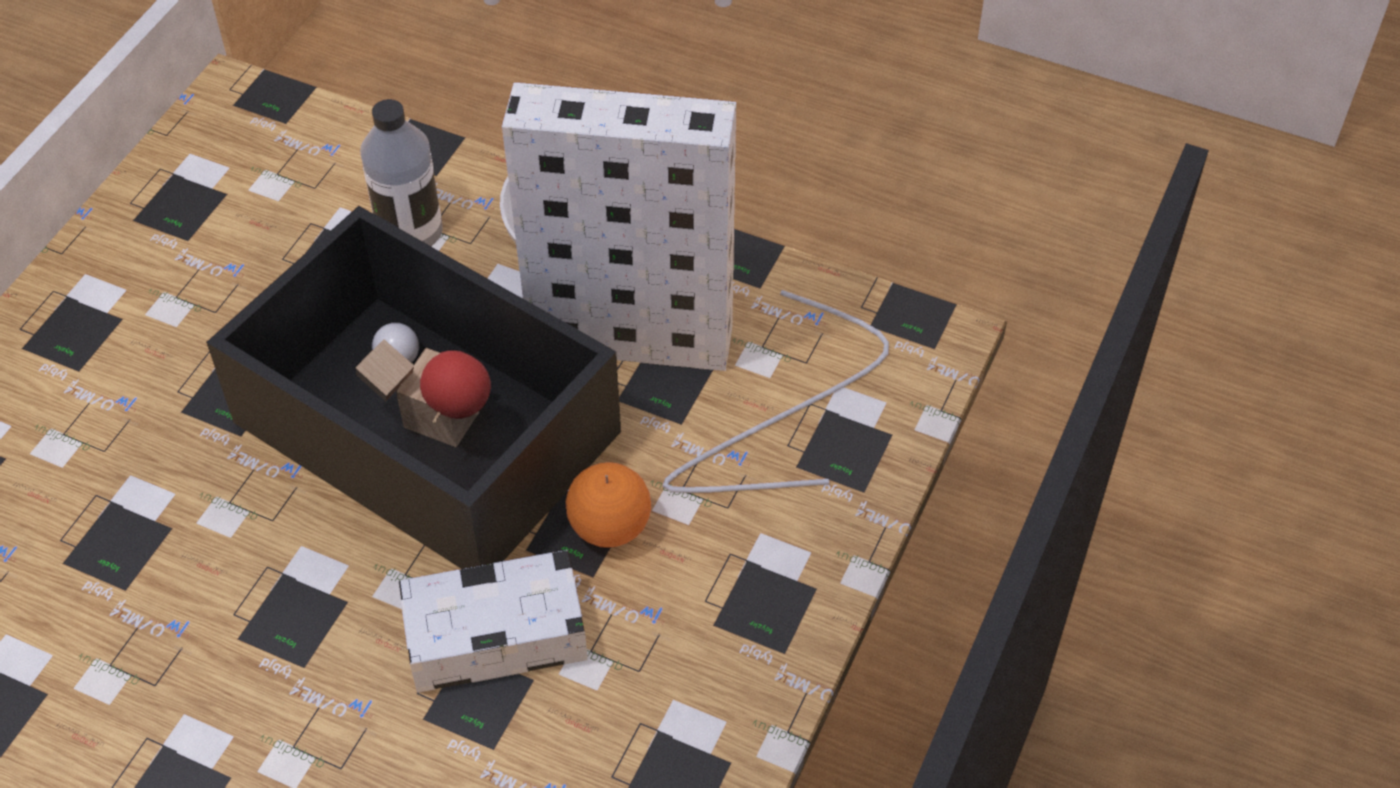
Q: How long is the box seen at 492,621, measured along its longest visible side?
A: roughly 0.14 m
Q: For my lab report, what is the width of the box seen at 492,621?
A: roughly 0.09 m
